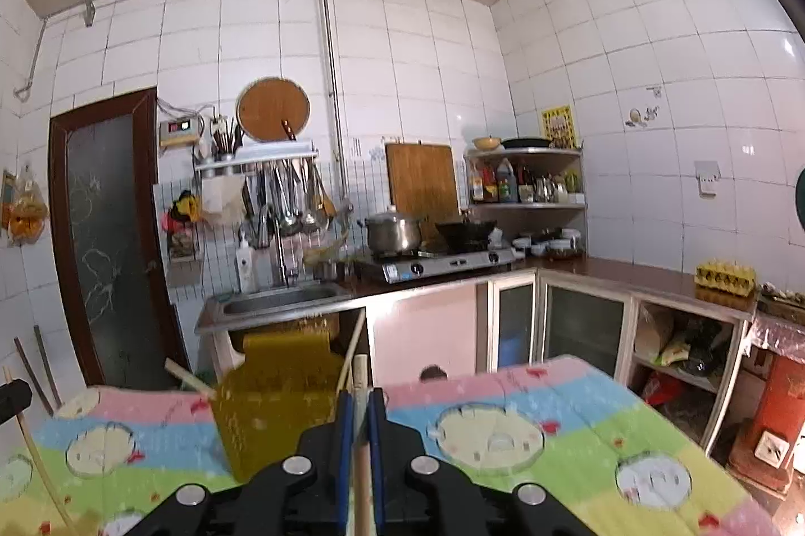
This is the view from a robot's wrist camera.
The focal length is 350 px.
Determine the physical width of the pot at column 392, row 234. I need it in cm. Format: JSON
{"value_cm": 24.5}

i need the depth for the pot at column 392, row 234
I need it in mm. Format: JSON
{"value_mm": 1446}

